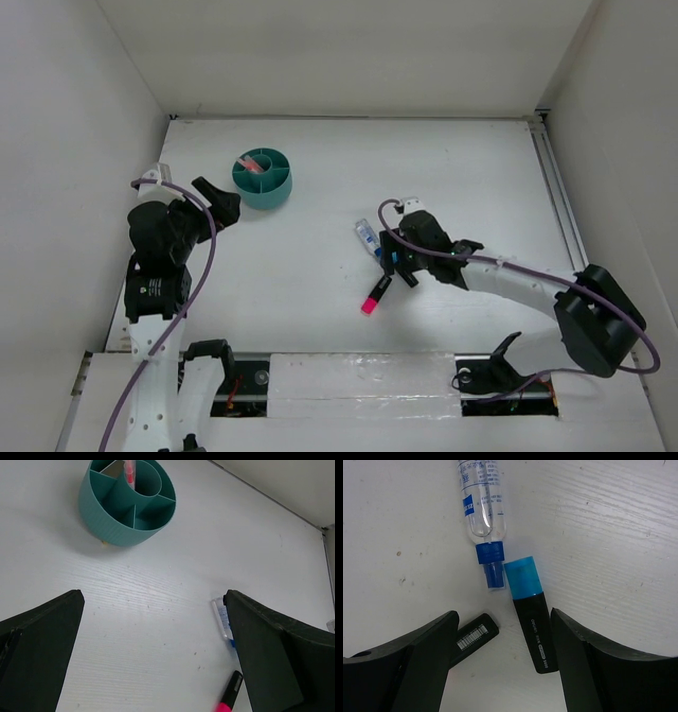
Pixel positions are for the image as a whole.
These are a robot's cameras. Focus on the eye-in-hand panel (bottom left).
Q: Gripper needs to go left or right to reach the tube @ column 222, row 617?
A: right
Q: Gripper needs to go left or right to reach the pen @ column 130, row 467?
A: left
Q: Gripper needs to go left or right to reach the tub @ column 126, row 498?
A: left
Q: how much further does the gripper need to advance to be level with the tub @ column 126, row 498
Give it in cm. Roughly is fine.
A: 22 centimeters
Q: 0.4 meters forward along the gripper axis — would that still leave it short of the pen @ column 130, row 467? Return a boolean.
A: false
